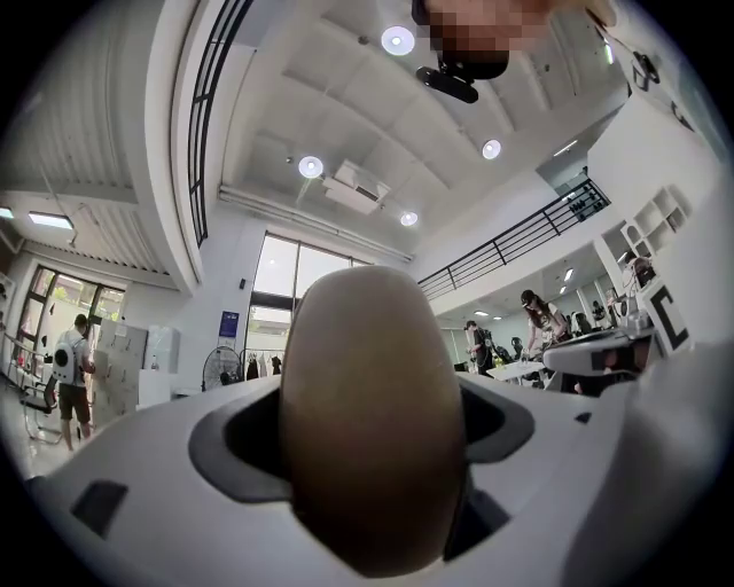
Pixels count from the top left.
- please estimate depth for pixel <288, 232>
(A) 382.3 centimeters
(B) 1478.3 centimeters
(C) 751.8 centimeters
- A
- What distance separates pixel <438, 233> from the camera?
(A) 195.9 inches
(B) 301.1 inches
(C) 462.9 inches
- A
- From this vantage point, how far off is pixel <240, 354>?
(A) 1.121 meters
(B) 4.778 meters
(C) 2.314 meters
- C
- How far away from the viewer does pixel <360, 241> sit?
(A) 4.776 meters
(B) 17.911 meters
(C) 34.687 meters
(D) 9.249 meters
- A
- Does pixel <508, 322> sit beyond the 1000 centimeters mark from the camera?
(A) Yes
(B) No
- B
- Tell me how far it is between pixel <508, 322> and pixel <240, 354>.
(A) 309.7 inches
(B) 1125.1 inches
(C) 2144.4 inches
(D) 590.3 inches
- A
